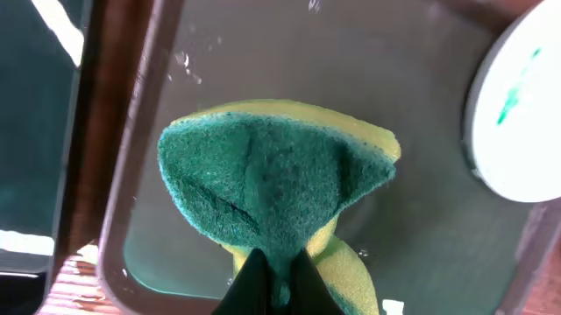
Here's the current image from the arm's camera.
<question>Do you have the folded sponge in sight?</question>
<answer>yes</answer>
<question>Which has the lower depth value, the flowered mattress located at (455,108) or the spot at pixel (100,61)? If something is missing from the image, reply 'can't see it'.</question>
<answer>can't see it</answer>
